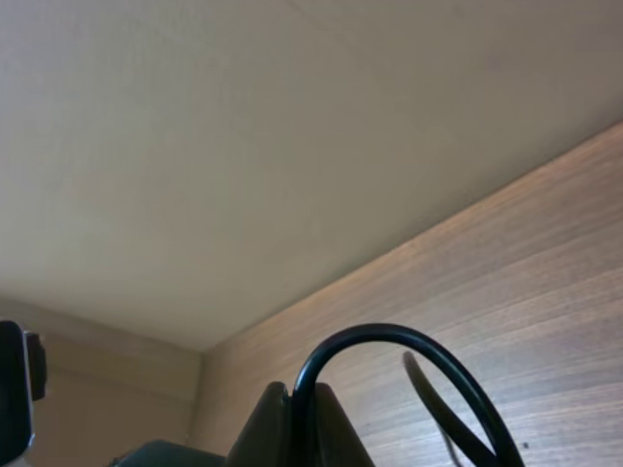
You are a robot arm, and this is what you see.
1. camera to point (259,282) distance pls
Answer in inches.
approximately 30.2 in
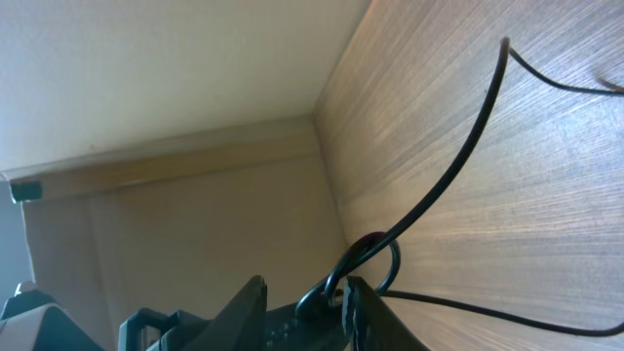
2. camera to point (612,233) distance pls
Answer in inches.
approximately 9.7 in
